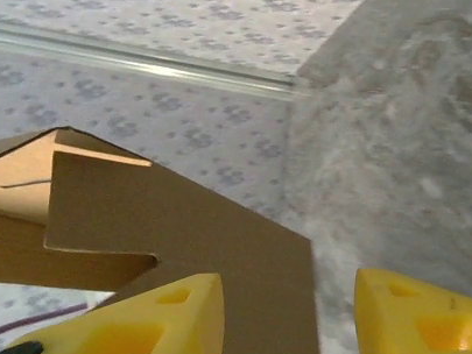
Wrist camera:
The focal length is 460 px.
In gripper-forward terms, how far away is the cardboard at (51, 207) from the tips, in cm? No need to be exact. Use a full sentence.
Along the gripper's pointing direction, the cardboard at (51, 207) lies ahead of the fingertips by 5cm.
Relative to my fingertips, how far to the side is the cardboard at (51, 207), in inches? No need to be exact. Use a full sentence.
In the left-right direction, the cardboard at (51, 207) is displaced from the claw by 3in left.
